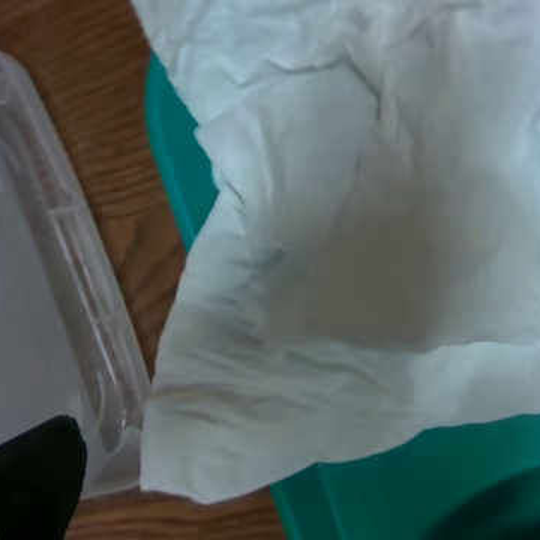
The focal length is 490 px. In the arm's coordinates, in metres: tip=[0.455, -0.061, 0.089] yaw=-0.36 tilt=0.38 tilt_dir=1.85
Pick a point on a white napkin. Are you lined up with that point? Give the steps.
White napkin: pixel (432, 342)
Spot straight below the gripper: (373, 327)
Error right in the picture ≈ 0.021 m
Error up in the picture ≈ 0.003 m
Picture right, in the arm's axes = (cos(yaw), sin(yaw)) = (cos(-0.36), sin(-0.36)) = (0.936, -0.352)
Picture up, in the arm's axes = (-sin(yaw), cos(yaw)) = (0.352, 0.936)
Move = error right · picture right + error up · picture up = 0.021 · (0.936, -0.352) + 0.003 · (0.352, 0.936) = (0.021, -0.005) m
Goal = tip + move = (0.455, -0.061) + (0.021, -0.005) = (0.476, -0.066) m
Distance to move = √(0.021² + (-0.005)²) = 0.022 m
Lined up (within 0.02 m)? 0.022 ≥ 0.02, so no
